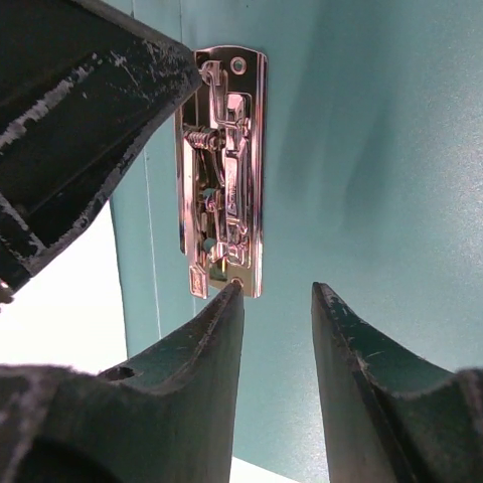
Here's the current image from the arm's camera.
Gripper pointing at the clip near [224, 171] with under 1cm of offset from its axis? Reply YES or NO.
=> NO.
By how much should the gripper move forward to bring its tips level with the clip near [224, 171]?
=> Roughly 4.1cm.
